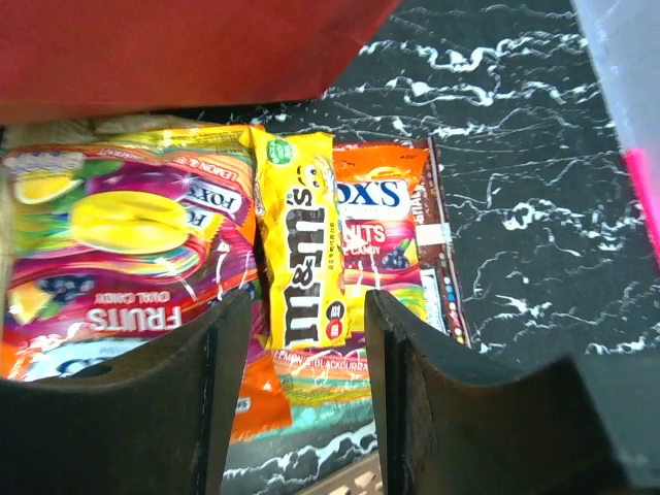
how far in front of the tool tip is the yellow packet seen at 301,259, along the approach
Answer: 4.8 centimeters or so.
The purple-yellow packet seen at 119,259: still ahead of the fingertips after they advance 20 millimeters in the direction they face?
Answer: Yes.
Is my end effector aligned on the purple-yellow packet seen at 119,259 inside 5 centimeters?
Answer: No.
